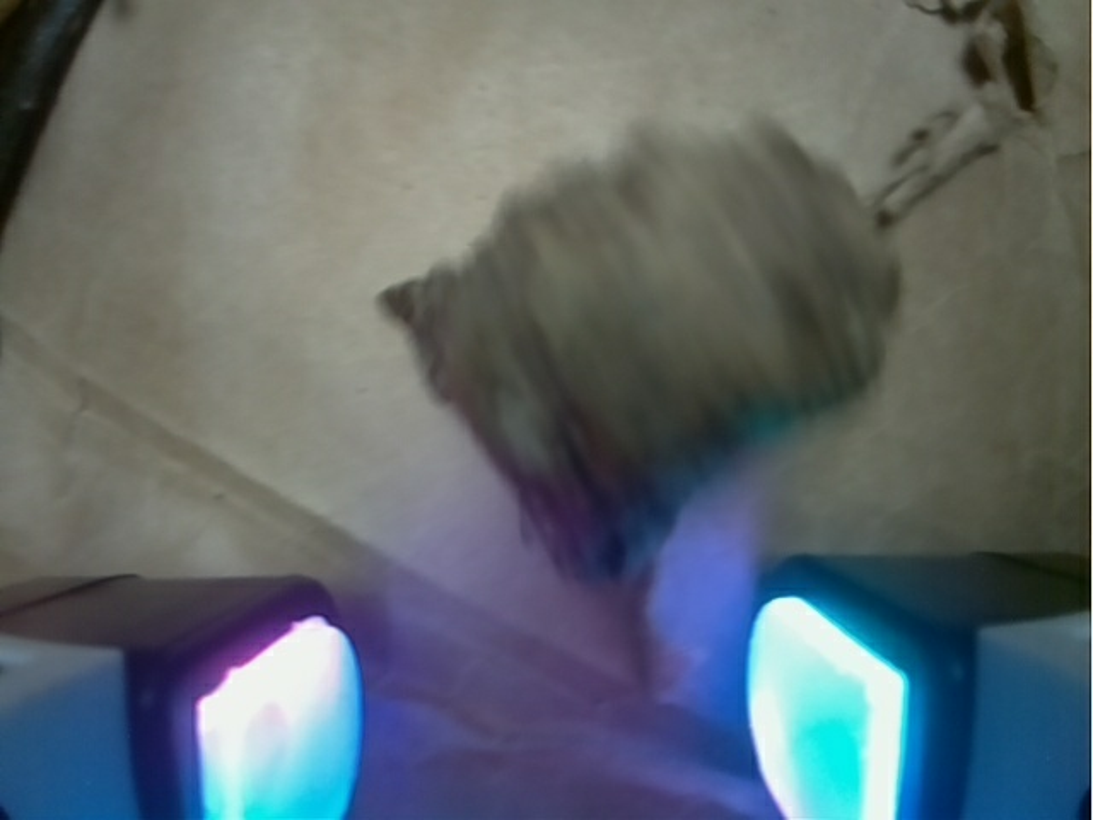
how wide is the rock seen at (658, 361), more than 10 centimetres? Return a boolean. False
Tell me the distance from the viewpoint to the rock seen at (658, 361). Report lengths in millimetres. 64 millimetres.
